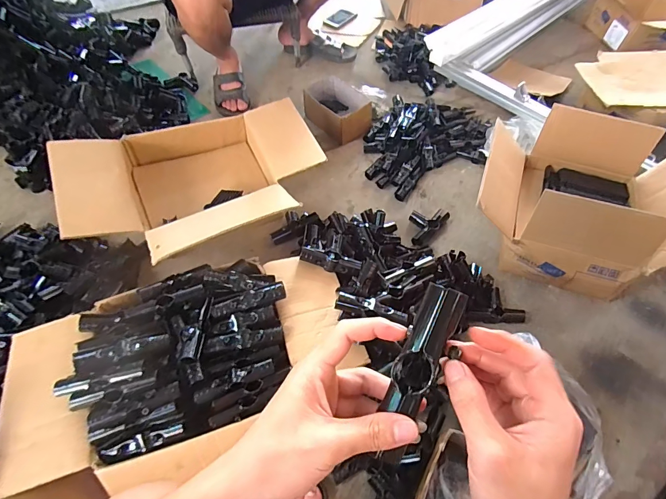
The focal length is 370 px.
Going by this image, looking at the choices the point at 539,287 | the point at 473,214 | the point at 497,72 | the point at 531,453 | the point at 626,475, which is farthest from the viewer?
the point at 497,72

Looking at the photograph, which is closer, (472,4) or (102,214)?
(102,214)

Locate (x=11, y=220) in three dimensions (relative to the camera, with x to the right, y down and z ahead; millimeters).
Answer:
(-782, -71, 997)

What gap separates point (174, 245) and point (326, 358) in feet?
1.915

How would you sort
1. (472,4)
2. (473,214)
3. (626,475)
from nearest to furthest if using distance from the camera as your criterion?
(626,475) < (473,214) < (472,4)

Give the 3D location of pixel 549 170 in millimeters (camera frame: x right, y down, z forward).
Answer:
(606, -221, 992)

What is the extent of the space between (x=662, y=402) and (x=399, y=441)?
854 mm

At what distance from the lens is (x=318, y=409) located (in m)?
0.261

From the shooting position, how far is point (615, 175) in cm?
94.3

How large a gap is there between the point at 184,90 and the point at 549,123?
1.160m

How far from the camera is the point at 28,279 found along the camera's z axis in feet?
2.712

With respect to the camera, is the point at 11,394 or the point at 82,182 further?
the point at 82,182

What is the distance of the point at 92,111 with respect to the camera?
1.045m

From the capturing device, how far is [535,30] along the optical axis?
1.576 metres

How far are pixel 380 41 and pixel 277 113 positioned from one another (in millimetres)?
808

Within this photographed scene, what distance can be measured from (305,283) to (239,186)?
0.447m

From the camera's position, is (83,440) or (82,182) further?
(82,182)

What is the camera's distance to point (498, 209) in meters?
0.821

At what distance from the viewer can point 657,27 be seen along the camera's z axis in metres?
1.442

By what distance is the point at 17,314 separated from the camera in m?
0.757

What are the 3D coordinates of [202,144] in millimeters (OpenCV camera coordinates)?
(-351, -289, 1064)

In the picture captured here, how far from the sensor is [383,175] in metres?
1.086

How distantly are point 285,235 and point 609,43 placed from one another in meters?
1.750
